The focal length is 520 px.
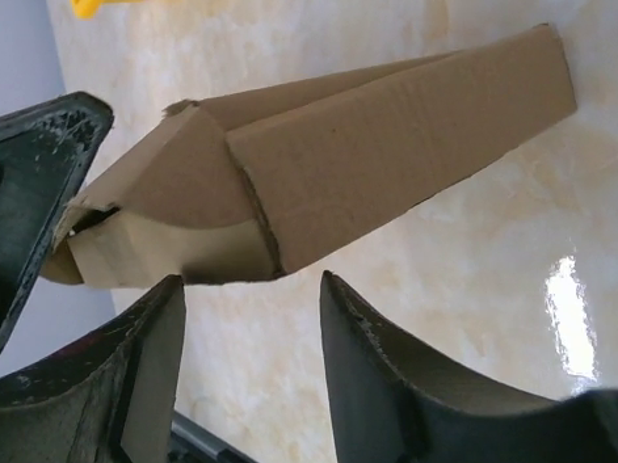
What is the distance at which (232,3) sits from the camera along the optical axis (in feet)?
1.094

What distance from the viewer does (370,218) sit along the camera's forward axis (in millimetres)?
122

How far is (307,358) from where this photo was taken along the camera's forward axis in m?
0.349

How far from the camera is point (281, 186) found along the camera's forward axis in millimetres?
108

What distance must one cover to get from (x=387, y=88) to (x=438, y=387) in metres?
0.080

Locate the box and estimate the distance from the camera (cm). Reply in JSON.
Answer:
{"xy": [371, 158], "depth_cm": 12.3}

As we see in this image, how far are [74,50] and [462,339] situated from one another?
0.661 m

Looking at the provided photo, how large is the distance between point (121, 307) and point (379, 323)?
70.0cm

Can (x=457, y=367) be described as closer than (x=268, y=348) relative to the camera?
Yes

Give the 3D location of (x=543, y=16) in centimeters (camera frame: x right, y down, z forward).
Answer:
(8.0, -7.4, 18.0)

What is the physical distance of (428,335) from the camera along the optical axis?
0.255m

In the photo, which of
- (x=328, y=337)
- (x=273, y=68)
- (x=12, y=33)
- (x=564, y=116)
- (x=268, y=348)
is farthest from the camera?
(x=12, y=33)

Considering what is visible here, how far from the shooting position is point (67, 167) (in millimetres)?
151

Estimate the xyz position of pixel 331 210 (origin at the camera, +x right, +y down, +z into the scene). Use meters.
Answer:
(0.005, -0.005, 0.115)

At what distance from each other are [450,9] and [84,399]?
200 millimetres

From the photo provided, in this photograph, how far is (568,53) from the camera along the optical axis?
176 millimetres

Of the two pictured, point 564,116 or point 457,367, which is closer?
point 457,367

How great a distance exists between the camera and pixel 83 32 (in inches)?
24.61
